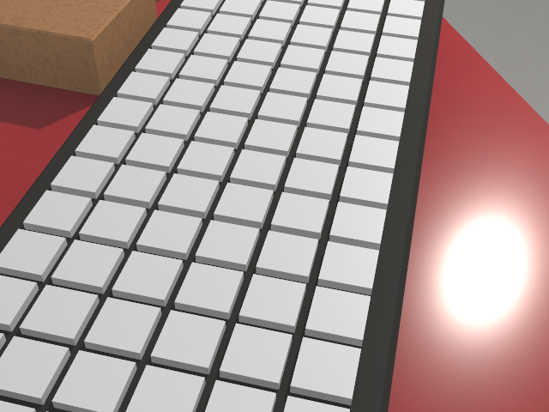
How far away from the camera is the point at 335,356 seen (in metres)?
0.192

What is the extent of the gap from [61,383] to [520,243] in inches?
6.23

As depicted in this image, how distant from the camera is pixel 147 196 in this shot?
23.8 cm

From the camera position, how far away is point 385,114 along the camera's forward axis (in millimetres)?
275

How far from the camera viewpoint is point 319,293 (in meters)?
0.208

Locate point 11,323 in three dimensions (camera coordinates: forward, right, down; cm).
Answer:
(19.9, -7.2, 3.2)

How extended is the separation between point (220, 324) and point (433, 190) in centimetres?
11.1

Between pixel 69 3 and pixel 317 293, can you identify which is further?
pixel 69 3

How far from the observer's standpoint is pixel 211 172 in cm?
24.7

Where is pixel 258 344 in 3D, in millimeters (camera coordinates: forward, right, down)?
(194, -4, 37)

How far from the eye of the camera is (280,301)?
0.206 meters

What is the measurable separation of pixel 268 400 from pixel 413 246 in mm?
91

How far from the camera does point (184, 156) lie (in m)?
0.254

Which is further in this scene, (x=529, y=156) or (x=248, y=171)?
(x=529, y=156)

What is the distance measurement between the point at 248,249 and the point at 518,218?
0.105 metres

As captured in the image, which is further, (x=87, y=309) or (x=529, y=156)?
(x=529, y=156)

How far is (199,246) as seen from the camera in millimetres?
221
